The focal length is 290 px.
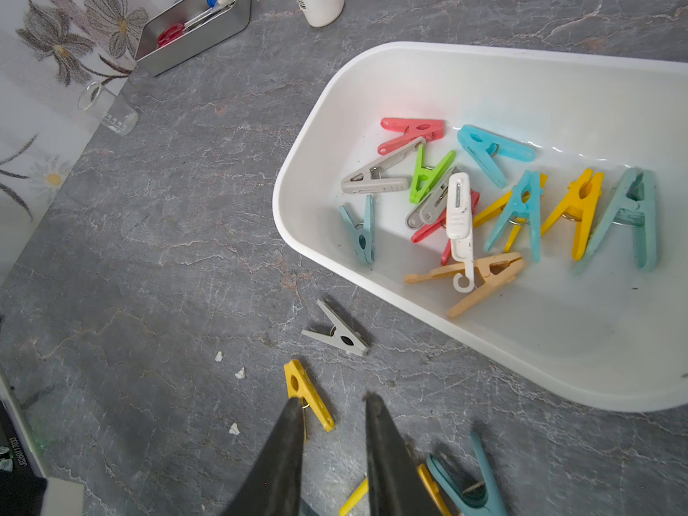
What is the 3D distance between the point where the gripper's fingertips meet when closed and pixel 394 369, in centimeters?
13.1

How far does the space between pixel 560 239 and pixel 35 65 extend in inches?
28.95

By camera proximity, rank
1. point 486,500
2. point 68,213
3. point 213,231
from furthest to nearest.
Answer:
point 68,213
point 213,231
point 486,500

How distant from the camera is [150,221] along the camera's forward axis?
36.3 cm

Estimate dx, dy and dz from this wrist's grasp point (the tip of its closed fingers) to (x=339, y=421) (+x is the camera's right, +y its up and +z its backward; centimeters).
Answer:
(0.1, -6.5, -12.4)

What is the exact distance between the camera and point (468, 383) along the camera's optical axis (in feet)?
0.655

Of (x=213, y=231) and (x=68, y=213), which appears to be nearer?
(x=213, y=231)

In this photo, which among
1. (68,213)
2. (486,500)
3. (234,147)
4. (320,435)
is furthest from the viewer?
(68,213)

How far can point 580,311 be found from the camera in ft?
0.617

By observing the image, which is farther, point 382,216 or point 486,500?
point 382,216

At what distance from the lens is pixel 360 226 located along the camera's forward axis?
250 millimetres

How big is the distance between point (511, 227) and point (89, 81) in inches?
27.44

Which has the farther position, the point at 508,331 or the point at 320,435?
the point at 320,435

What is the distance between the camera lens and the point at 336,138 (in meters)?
0.244

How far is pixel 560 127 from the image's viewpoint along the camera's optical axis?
203mm

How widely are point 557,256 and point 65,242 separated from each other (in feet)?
1.998

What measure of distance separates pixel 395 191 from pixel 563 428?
0.182 metres

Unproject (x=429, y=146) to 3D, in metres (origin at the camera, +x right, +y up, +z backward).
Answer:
(0.072, 0.089, -0.251)

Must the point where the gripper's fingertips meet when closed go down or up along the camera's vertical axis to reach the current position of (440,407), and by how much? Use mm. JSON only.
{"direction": "down", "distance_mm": 45}

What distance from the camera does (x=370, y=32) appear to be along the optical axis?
0.320 metres

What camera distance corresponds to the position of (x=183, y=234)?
334mm

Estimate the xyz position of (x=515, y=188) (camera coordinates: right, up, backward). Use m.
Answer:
(0.114, 0.044, -0.202)

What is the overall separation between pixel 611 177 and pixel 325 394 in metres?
0.242

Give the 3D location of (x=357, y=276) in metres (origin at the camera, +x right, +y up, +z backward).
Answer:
(0.008, -0.010, -0.173)

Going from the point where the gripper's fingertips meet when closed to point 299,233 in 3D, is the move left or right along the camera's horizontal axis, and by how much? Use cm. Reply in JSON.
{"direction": "left", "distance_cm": 2.8}

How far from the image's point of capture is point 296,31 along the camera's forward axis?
1.197ft

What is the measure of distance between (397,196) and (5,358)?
0.578m
